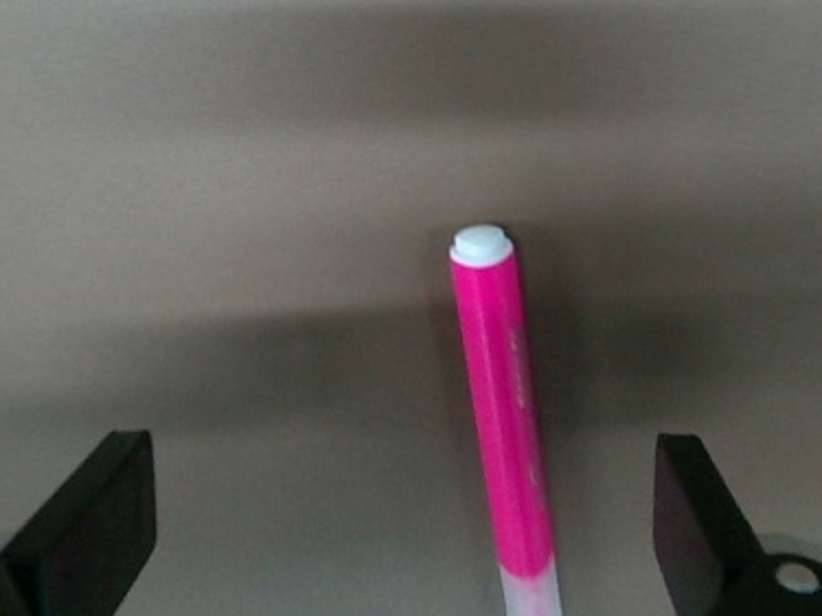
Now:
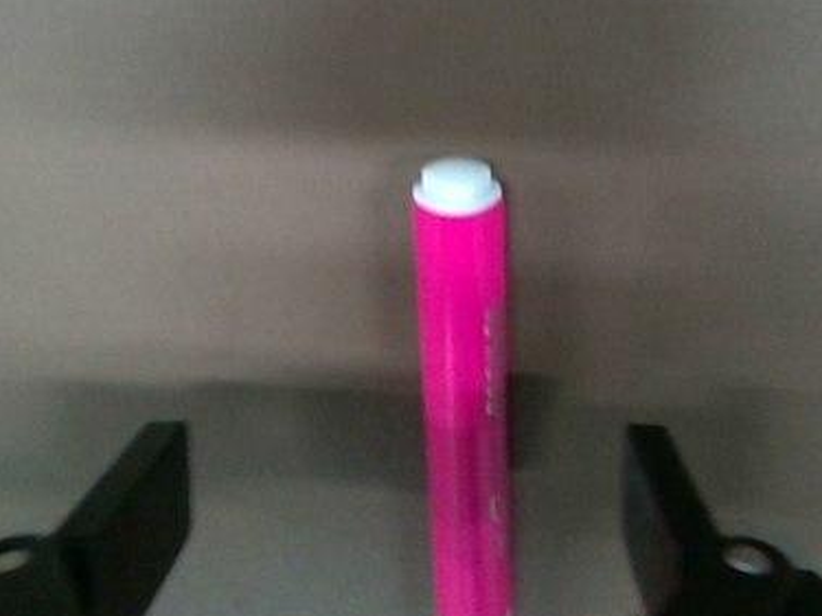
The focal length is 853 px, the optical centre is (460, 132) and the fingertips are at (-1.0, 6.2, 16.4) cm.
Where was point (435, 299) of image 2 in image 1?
[473, 327]
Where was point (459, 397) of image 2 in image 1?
[498, 397]
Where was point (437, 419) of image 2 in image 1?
[485, 422]
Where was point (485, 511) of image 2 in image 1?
[526, 480]
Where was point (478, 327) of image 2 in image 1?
[506, 342]
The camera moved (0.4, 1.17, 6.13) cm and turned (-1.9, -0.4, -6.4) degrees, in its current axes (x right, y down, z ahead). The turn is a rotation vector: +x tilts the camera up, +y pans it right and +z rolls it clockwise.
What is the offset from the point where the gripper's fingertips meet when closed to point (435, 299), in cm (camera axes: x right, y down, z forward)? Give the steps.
Match in image 1: (473, 327)
Lens distortion: small
With the camera's turn undone = (473, 327) rotated by (1.9, 0.4, 6.4) degrees = (459, 298)
Disparity in x = 459 − 435 = 24 px
Pixels from centre = 459 − 460 = -1 px
Depth = (focal length × move right − pixels from centre × move ahead) ÷ disparity = (853 × 0.4 − (-1) × 6.13) ÷ 24 = (341.2 − (-6.13)) ÷ 24 = 347.33 ÷ 24 = 14.5 cm
Right of the camera = (x − centre x) × depth ÷ focal length = (435 − 460) × 14.5 ÷ 853 = -0.4 cm
Down from the camera = (y − centre y) × depth ÷ focal length = (299 − 132) × 14.5 ÷ 853 = 2.8 cm
Offset = (right, down, depth) − fingertips = (-0.4, 2.8, 14.5) − (-1.0, 6.2, 16.4) = (0.6, -3.4, -1.9) cm
Between the fingers? no
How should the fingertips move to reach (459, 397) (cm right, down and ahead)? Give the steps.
Match in image 1: (498, 397)
Lens distortion: small
With the camera's turn undone = (498, 397) rotated by (1.9, 0.4, 6.4) degrees = (476, 369)
Disparity in y = 369 − 397 = -28 px
Pixels from centre = 369 − 132 = 237 px
Depth = (focal length × move down − pixels from centre × move ahead) ÷ disparity = (853 × 1.17 − 237 × 6.13) ÷ (-28) = (998.01 − 1452.81) ÷ (-28) = -454.8 ÷ (-28) = 16.2 cm
Right of the camera = (x − centre x) × depth ÷ focal length = (459 − 460) × 16.2 ÷ 853 = 0.0 cm
Down from the camera = (y − centre y) × depth ÷ focal length = (397 − 132) × 16.2 ÷ 853 = 5.0 cm
Offset = (right, down, depth) − fingertips = (0.0, 5.0, 16.2) − (-1.0, 6.2, 16.4) = (1.0, -1.2, -0.2) cm
Between the fingers? maybe
